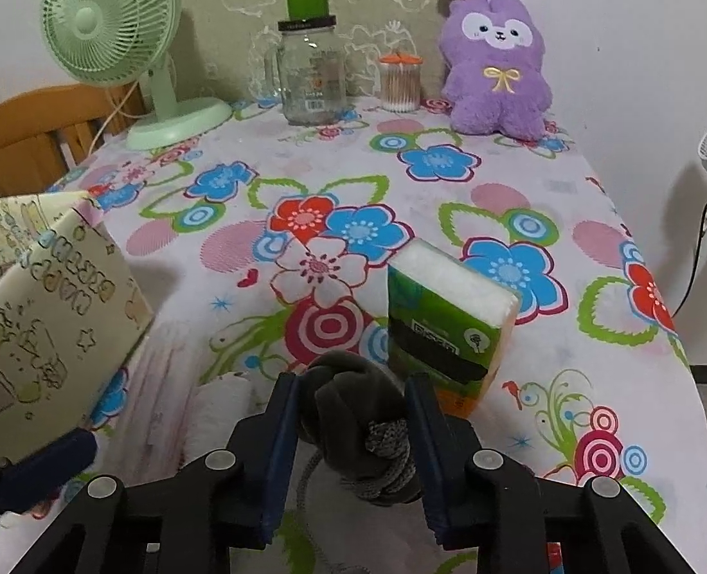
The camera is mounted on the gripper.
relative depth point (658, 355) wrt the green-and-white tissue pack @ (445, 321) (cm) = 4.5
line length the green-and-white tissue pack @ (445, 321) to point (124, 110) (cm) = 72.8
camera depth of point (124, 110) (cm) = 59.4
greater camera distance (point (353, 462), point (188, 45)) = point (188, 45)
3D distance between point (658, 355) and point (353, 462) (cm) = 20.5
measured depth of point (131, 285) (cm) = 21.1
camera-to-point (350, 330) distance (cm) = 22.4
